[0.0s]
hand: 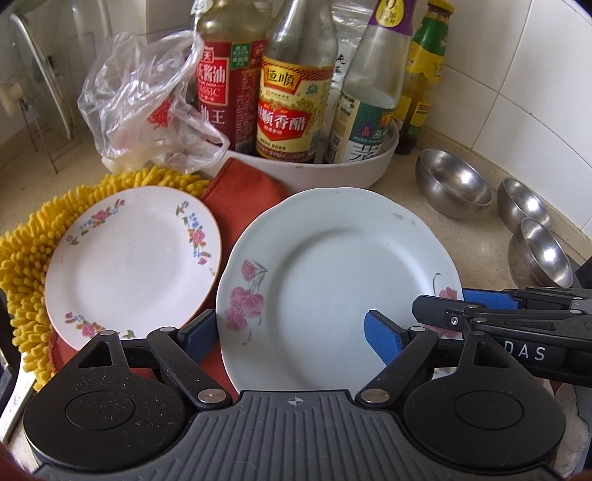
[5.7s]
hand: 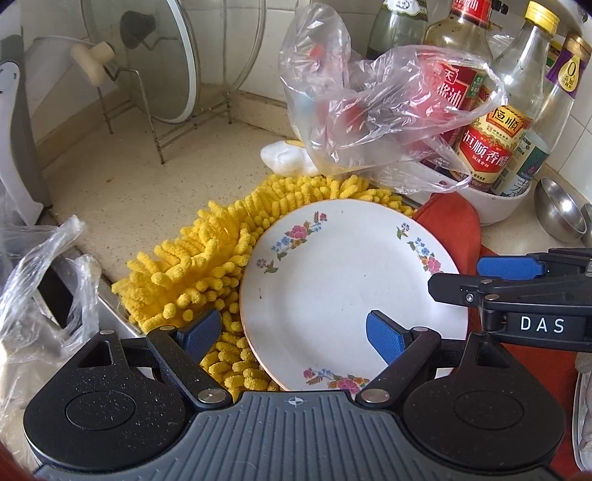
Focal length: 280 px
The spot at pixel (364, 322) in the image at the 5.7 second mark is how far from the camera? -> 7.4 in
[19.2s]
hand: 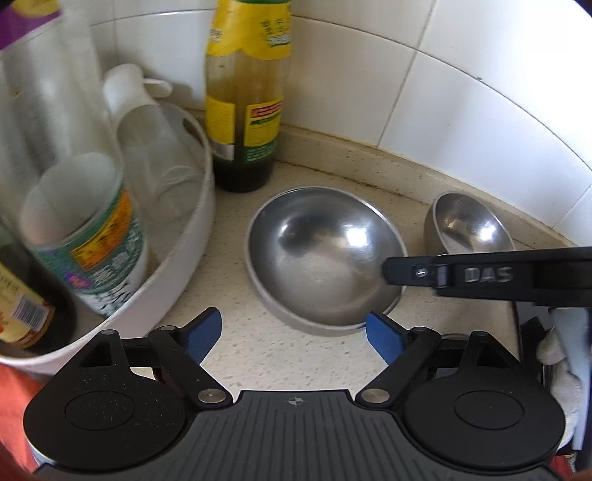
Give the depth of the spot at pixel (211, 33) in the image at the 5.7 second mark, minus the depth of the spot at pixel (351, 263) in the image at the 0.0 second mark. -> 2.3 in
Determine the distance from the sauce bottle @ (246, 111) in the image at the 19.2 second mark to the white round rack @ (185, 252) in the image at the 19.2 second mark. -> 4.5 in
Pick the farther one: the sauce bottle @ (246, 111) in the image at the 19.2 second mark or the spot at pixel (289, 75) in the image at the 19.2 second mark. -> the spot at pixel (289, 75) in the image at the 19.2 second mark
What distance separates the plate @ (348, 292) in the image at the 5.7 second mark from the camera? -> 7.9 in
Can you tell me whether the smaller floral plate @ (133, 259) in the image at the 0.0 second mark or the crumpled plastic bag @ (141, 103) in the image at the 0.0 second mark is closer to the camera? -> the crumpled plastic bag
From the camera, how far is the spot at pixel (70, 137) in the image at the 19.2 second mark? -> 2.7 in
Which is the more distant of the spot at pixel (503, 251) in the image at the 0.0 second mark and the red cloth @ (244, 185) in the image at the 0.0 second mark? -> the spot at pixel (503, 251) in the image at the 0.0 second mark
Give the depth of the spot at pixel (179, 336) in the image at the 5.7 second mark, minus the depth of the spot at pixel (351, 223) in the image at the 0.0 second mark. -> -3.3 in
